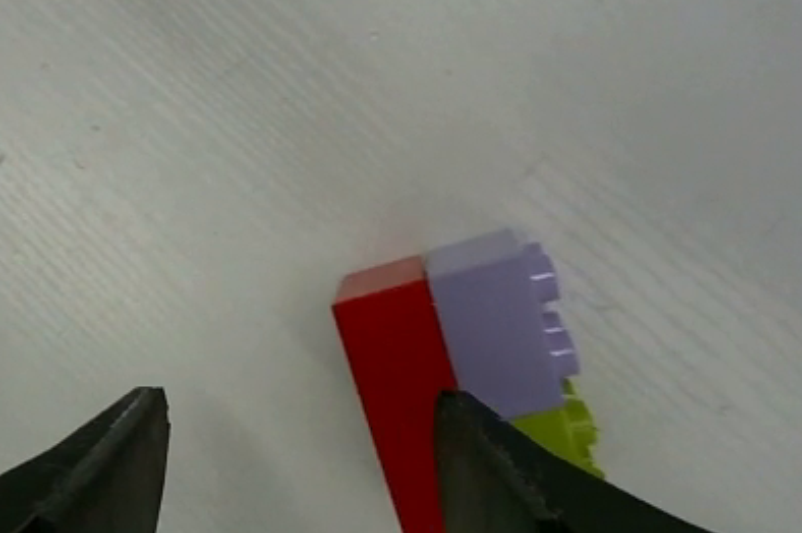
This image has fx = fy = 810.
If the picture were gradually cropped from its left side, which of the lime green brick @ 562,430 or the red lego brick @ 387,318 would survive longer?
The lime green brick.
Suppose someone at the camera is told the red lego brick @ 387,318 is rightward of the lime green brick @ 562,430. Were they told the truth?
No.
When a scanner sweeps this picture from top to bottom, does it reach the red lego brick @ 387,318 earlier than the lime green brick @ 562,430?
Yes.
